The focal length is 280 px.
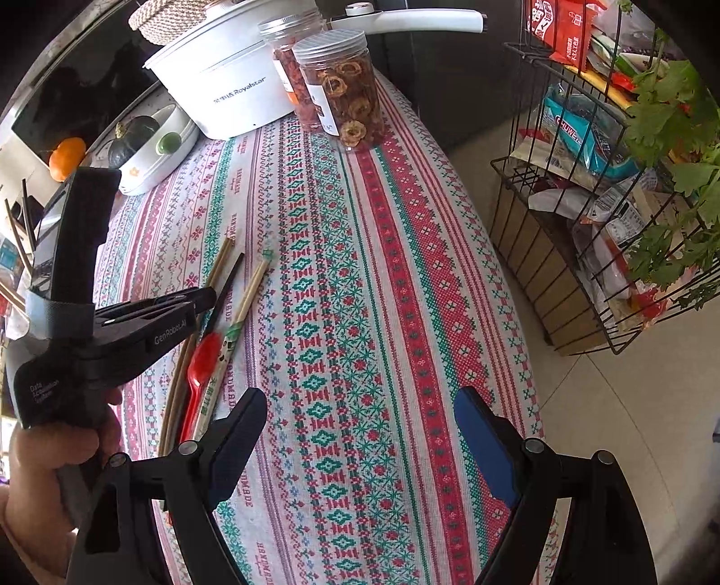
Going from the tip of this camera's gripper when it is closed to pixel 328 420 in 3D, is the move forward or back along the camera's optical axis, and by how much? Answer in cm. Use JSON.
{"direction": "forward", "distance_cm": 3.3}

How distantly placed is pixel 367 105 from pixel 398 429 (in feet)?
0.812

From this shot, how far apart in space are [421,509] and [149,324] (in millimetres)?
169

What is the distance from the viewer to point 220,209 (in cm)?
24.5

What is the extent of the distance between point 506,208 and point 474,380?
31.8 cm

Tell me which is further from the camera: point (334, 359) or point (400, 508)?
point (334, 359)

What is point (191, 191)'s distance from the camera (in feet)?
0.890

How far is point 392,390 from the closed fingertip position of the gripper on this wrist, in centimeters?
3.6

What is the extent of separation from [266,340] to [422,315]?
0.109 metres

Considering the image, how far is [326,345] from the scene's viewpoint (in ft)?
0.584

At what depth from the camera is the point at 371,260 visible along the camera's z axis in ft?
0.628

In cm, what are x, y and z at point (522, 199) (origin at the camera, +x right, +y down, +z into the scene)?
(20.9, -15.2, 29.5)

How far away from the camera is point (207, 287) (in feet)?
0.642

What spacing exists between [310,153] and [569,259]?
316 millimetres

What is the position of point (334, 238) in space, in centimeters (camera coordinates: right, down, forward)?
(-2.1, -5.9, 20.4)

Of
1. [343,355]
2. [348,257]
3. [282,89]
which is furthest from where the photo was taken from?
[282,89]

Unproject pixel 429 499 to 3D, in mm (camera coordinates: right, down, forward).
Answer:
(39, 105, 132)

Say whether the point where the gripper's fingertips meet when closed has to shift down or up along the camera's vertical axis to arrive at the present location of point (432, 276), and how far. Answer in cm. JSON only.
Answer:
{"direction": "up", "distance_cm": 6.3}

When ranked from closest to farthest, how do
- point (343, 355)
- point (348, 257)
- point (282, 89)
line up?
point (343, 355) < point (348, 257) < point (282, 89)

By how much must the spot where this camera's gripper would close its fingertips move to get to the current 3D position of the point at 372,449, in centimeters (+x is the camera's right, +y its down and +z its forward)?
(0.5, 4.2, 2.2)

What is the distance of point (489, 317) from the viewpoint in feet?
0.522

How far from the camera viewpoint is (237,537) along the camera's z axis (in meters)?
0.142

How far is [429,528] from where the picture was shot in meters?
0.124

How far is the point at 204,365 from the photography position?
18.3 cm

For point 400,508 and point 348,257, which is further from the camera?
point 348,257

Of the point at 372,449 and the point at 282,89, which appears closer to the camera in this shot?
the point at 372,449

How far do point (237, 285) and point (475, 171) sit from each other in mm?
598
